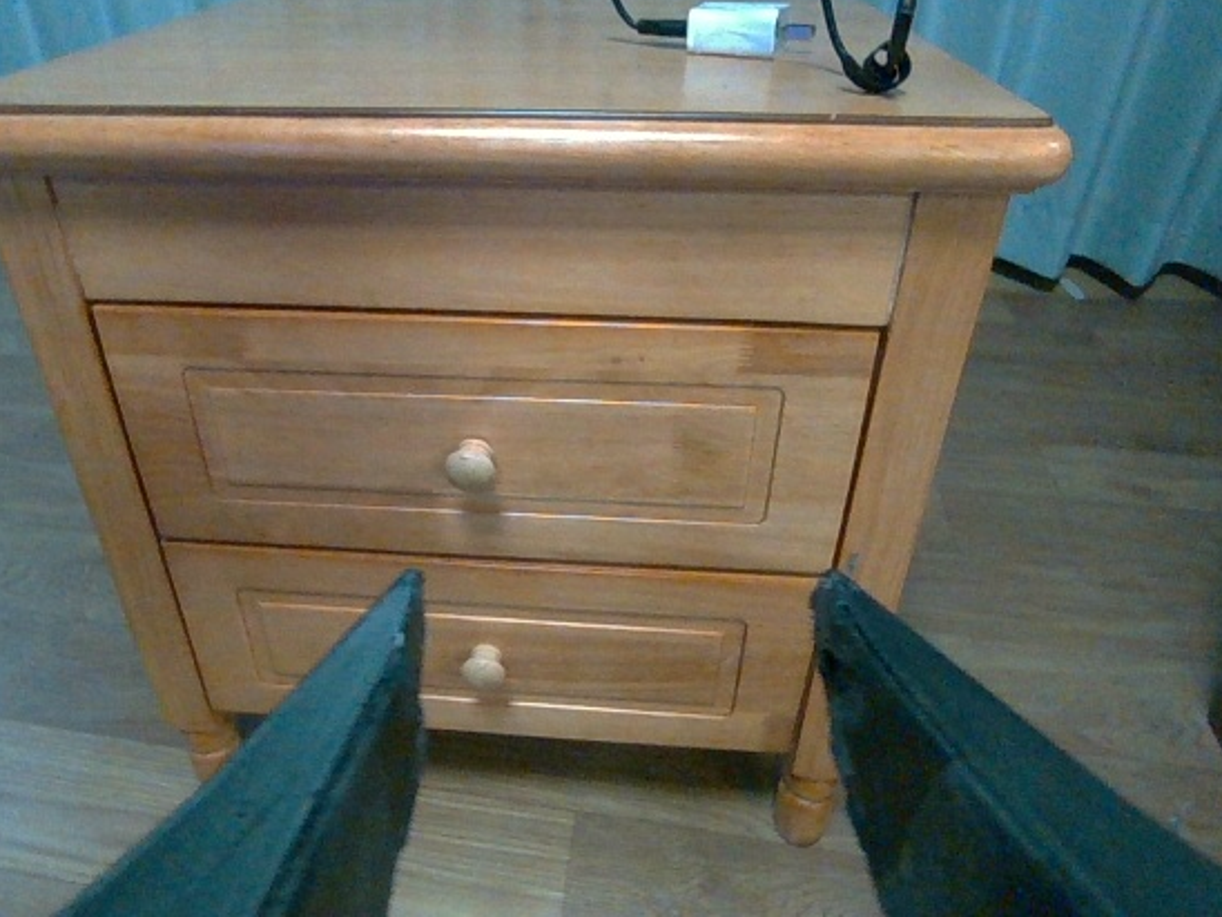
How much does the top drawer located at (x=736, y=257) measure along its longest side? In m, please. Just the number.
0.367
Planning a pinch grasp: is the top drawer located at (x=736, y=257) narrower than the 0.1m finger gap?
Yep
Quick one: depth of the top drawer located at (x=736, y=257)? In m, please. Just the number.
0.373
